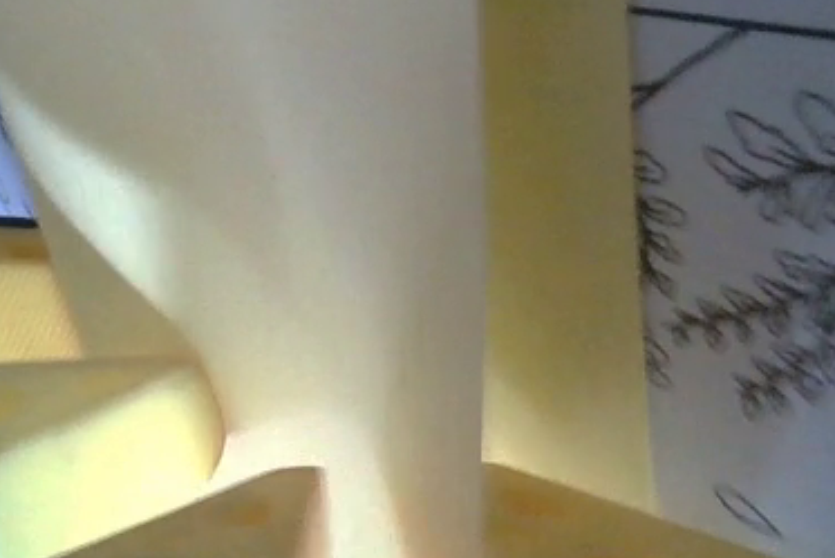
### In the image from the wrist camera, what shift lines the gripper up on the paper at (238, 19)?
left 1.6 cm / up 4.7 cm

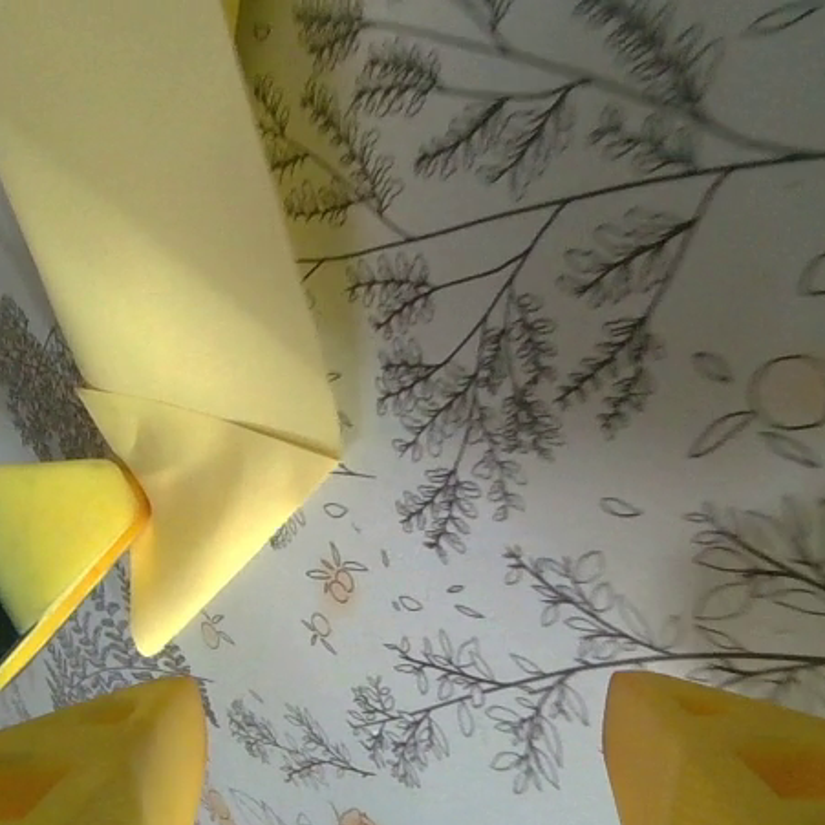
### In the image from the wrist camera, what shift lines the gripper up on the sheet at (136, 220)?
left 5.4 cm / up 5.1 cm

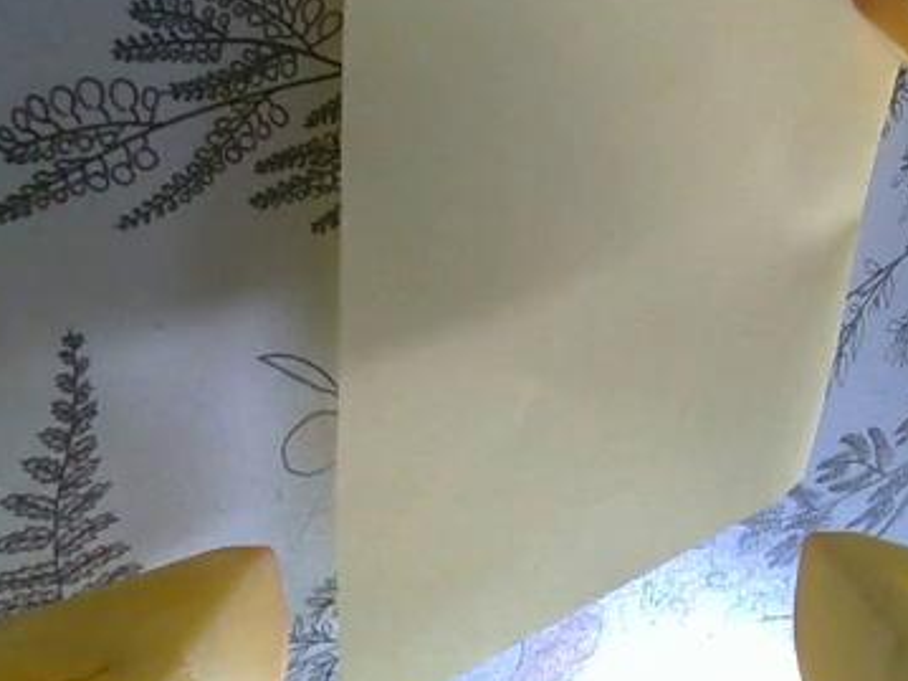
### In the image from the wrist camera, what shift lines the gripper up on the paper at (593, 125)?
right 0.6 cm / up 3.2 cm

